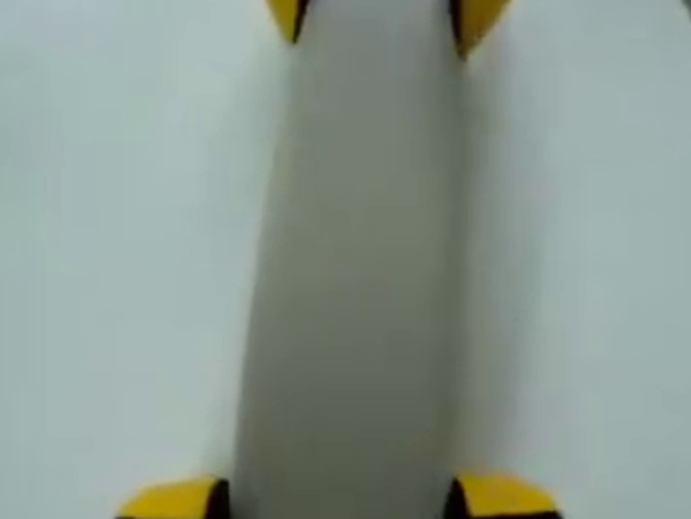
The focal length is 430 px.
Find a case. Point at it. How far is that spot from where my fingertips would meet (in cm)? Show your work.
Where the fingertips would meet: pixel (330, 460), depth: about 12.4 cm
Case: pixel (349, 299), depth: about 10.5 cm
Forward = object depth - fingertip depth = 10.5 - 12.4 = -1.9 cm
Right of the fingertips: about 0.5 cm
Down from the fingertips: about -5.0 cm
Straight-line distance = sqrt(forward^2 + right^2 + down^2) = sqrt((-1.9)^2 + 0.5^2 + (-5.0)^2) = 5.4 cm
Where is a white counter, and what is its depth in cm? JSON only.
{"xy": [21, 319], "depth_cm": 13.2}
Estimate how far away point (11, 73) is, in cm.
16.2
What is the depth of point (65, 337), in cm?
13.0
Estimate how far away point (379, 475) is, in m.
0.095
